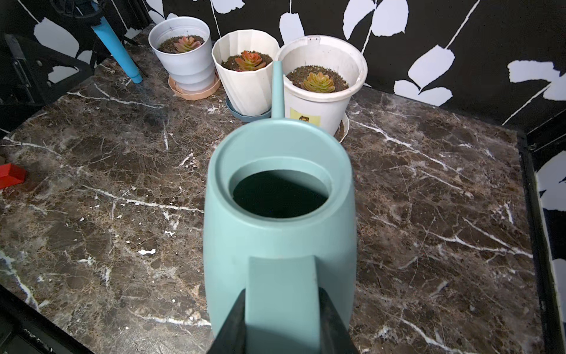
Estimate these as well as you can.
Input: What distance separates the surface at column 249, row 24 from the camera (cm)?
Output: 57.8 centimetres
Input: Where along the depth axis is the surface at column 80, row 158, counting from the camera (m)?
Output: 0.437 metres
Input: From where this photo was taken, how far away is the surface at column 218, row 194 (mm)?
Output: 80 millimetres
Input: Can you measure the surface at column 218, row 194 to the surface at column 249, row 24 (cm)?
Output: 66.3 centimetres
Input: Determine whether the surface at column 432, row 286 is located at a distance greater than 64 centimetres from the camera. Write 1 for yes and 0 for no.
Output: 0
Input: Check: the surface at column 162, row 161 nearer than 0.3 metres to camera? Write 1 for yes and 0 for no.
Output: 0
